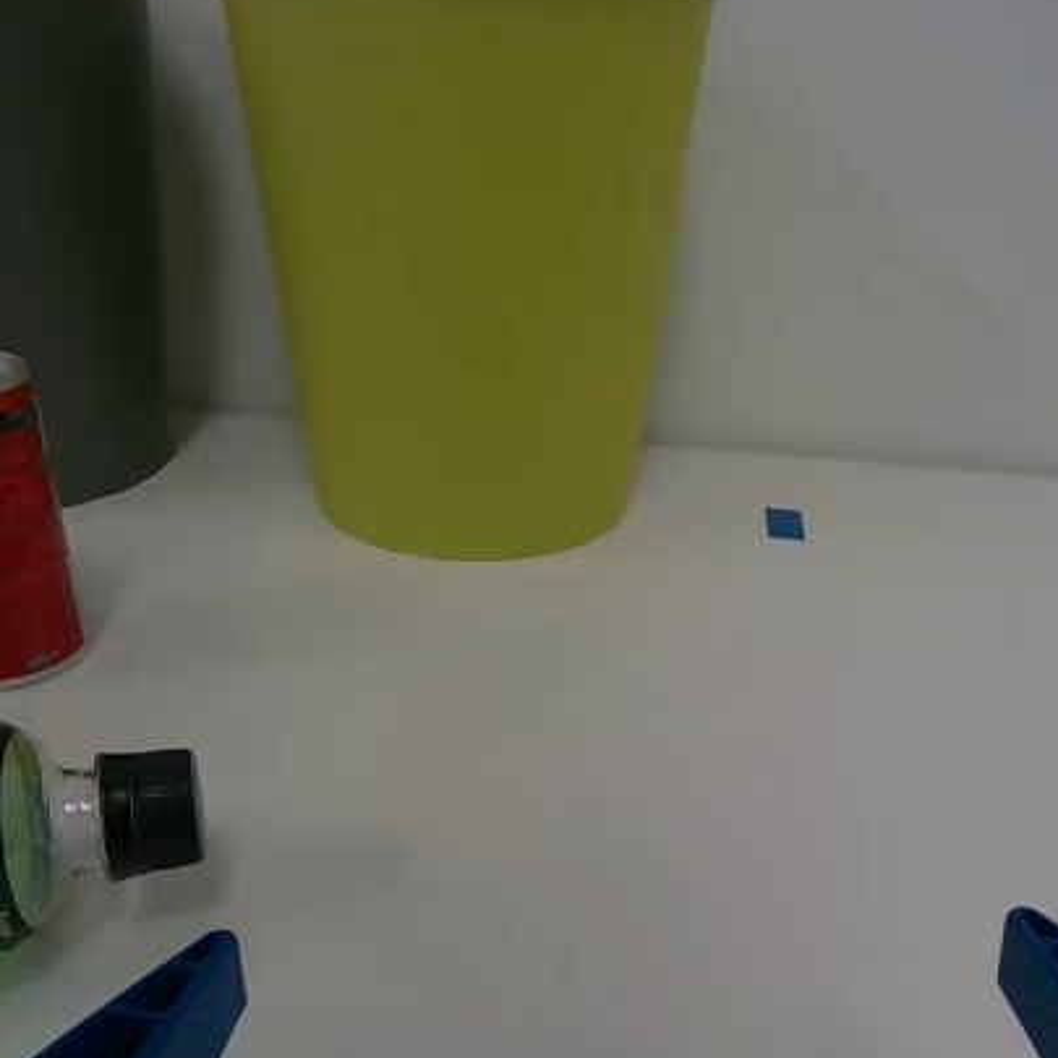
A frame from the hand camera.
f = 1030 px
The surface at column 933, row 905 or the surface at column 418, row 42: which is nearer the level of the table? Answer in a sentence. The one that's lower is the surface at column 933, row 905.
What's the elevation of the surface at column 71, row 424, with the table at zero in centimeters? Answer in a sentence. The surface at column 71, row 424 is 3.8 cm above the table.
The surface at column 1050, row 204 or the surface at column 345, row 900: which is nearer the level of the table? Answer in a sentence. Of the surface at column 1050, row 204 and the surface at column 345, row 900, the surface at column 345, row 900 is lower.
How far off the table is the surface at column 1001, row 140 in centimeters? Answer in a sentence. The surface at column 1001, row 140 is 17.9 cm above the table.
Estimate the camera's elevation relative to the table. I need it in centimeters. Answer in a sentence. The camera is 20.9 cm above the table.
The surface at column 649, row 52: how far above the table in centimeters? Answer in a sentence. The surface at column 649, row 52 is 20.6 cm above the table.
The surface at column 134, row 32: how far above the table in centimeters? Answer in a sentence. The surface at column 134, row 32 is 19.6 cm above the table.
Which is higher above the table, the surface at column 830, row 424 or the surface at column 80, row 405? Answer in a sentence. The one that's higher is the surface at column 80, row 405.
